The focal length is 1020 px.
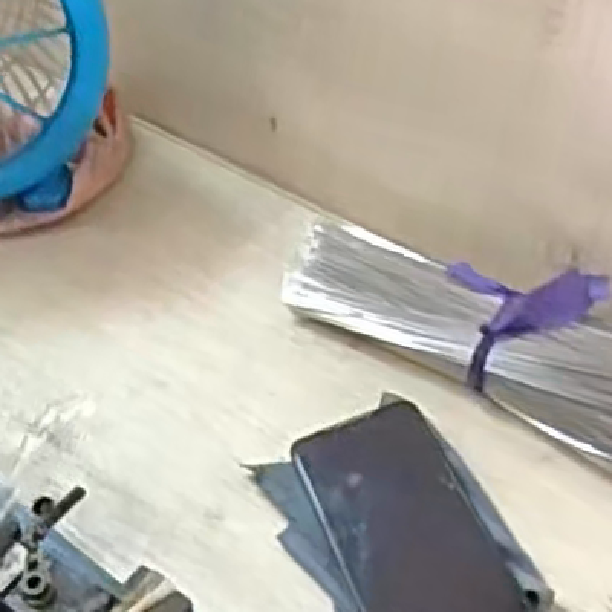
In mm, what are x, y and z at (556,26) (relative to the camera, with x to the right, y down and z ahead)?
(127, -143, 539)

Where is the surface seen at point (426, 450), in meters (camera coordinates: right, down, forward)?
(0.065, 0.080, 0.570)

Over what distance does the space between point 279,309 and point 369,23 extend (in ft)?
0.615

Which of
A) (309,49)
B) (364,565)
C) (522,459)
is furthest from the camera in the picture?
(309,49)

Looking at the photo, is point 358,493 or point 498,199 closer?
point 358,493

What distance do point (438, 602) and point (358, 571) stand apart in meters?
0.044

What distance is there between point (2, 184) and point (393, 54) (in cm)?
29.4

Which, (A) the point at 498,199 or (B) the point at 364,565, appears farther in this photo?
(A) the point at 498,199

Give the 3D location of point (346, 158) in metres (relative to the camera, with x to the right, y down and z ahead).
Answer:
(0.026, -0.100, 0.699)

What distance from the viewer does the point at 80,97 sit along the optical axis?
2.261 ft

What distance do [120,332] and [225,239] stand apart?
0.102 metres

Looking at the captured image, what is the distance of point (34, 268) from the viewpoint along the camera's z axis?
0.695m

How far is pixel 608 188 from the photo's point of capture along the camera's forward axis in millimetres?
581

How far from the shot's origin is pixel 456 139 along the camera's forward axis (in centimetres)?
62.8

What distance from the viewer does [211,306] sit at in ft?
2.209

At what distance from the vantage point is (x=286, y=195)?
29.32 inches

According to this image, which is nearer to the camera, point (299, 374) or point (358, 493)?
point (358, 493)

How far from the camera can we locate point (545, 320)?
586 mm

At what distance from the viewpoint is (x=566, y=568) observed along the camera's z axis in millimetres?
548

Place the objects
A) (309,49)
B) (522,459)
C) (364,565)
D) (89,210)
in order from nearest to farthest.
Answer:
(364,565) < (522,459) < (309,49) < (89,210)

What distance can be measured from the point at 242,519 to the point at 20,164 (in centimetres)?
31.7

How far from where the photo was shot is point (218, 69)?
2.358 feet

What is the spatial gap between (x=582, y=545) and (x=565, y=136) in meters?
0.221
